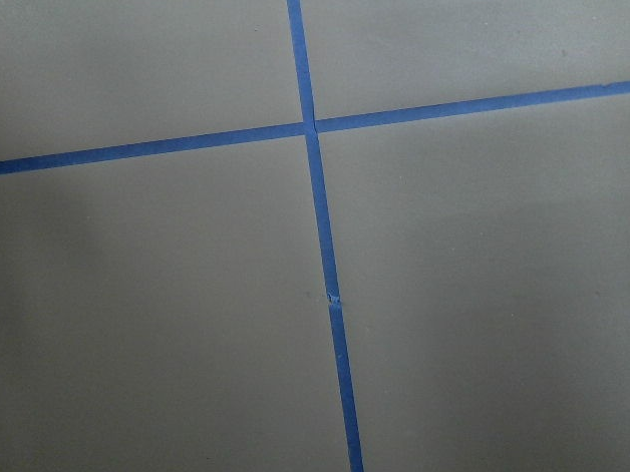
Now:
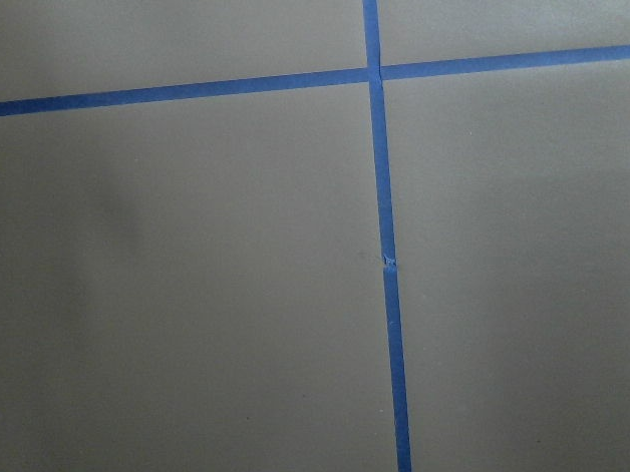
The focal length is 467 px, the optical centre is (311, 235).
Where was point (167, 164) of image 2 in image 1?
[118, 219]
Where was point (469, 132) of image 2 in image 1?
[399, 177]
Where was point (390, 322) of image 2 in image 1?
[338, 355]
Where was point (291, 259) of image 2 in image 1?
[241, 302]
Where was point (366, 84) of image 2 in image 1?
[303, 137]
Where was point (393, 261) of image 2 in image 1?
[337, 298]
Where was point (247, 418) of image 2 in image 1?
[207, 458]
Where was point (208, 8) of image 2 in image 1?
[151, 73]
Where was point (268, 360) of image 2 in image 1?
[224, 400]
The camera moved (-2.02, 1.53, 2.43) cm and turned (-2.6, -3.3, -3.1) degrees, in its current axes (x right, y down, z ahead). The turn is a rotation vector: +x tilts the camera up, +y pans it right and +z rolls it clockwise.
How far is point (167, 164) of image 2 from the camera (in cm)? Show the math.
In image 1: (118, 219)
Lens distortion: small
Without the rotation = (118, 219) rotated by (2.6, 3.3, 3.1) degrees = (150, 189)
Shift in y = 189 - 164 = 25 px
Pixels from centre = 189 - 235 = -46 px
Depth = (focal length * move down - pixels from centre * move ahead) / shift = (467 * 1.53 - (-46) * 2.43) / 25 = (714.51 - (-111.78)) / 25 = 826.29 / 25 = 33.1 cm
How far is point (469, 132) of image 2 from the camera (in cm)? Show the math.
In image 1: (399, 177)
Lens distortion: small
Without the rotation = (399, 177) rotated by (2.6, 3.3, 3.1) degrees = (432, 160)
Shift in x = 432 - 469 = -37 px
Pixels from centre = 432 - 311 = 121 px
Depth = (focal length * move right - pixels from centre * move ahead) / shift = (467 * (-2.02) - 121 * 2.43) / (-37) = (-943.34 - 294.03) / (-37) = -1237.37 / (-37) = 33.4 cm
